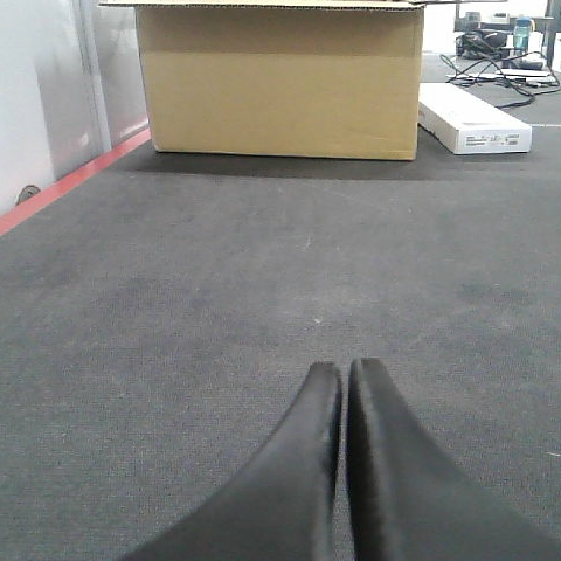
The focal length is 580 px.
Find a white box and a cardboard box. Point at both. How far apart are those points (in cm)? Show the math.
White box: pixel (472, 123), depth ≈ 106.6 cm
Cardboard box: pixel (281, 82), depth ≈ 94.8 cm
Difference in the image plane ≈ 34.0 cm
Depth difference = 106.6 − 94.8 = 11.8 cm
Distance = √(difference in the image plane² + depth difference²) = √(34.0² + 11.8²) = 36.0 cm
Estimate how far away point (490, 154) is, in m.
1.039
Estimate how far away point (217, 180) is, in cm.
87.5
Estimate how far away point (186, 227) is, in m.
0.695
